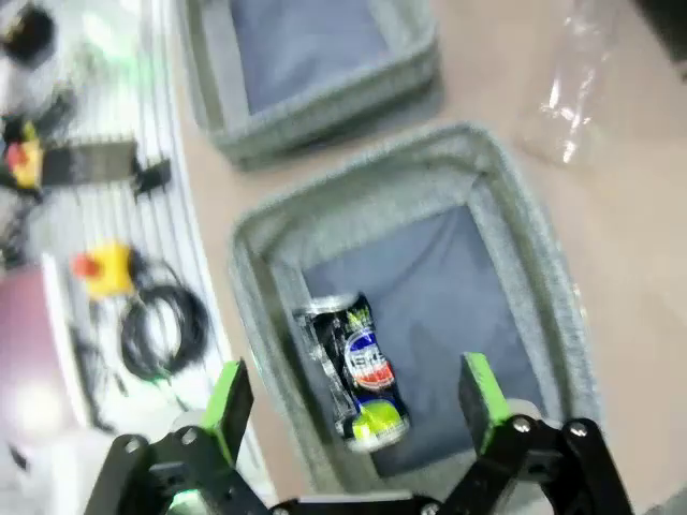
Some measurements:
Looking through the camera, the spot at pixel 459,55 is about 35.4 cm away.
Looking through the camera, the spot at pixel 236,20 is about 40.2 cm away.
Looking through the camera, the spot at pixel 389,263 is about 33.8 cm away.
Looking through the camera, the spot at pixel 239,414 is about 12.3 cm away.
